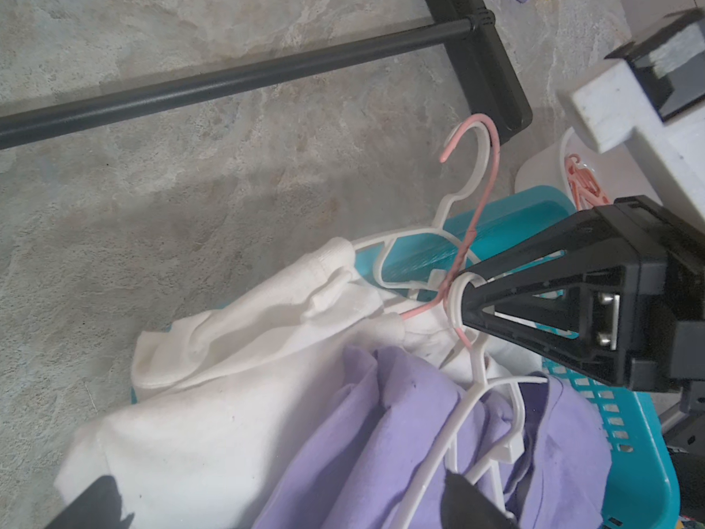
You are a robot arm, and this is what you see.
From where the camera sits, does pixel 93,11 lie nearer than pixel 139,486?
no
how far is it pixel 248,431 to pixel 244,274
Report lengths in mm.
157 mm
Can you tell how far pixel 307,491 is from the camera? Report lengths in mm.
170 mm
What's nearer the camera in this picture, pixel 685,398 or pixel 180,450?
pixel 180,450
